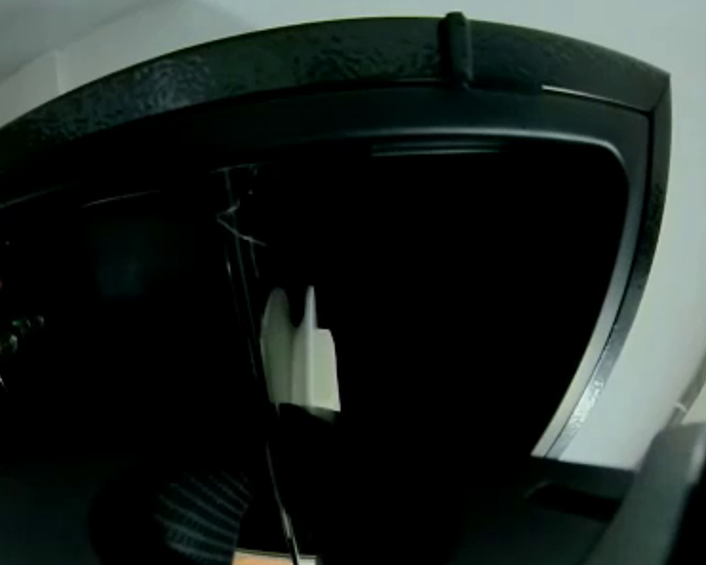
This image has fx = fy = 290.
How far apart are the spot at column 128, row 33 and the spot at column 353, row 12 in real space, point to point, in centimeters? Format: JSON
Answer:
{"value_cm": 41}
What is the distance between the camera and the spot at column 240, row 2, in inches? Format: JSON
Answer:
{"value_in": 13}
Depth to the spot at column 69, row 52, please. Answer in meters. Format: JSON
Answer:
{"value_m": 0.28}
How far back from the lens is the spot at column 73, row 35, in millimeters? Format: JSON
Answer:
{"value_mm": 266}
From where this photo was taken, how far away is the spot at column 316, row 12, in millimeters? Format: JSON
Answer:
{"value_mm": 371}
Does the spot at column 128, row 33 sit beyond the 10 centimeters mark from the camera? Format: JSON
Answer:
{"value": true}
